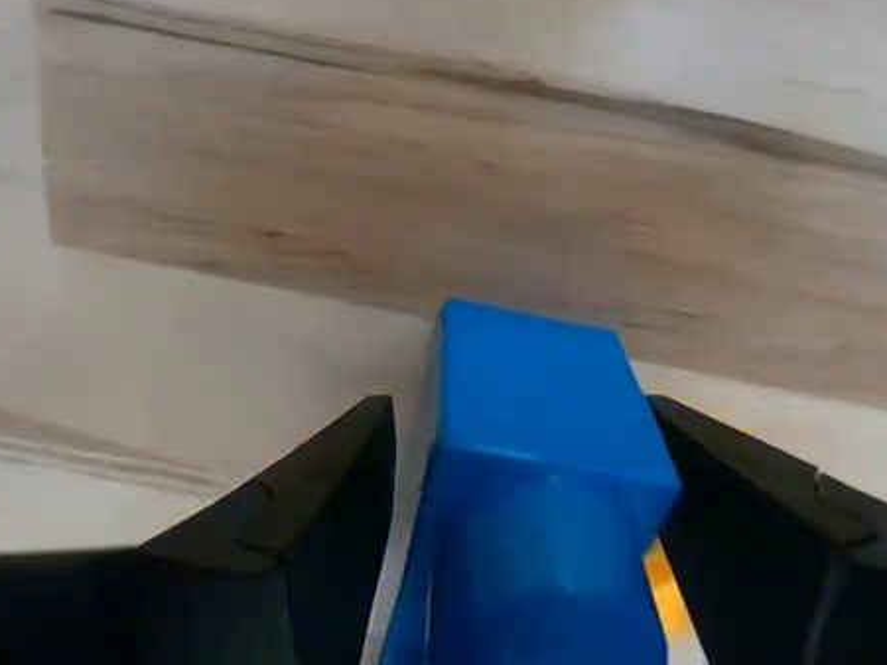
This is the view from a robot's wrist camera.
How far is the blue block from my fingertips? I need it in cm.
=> Around 3.0 centimetres to the blue block.
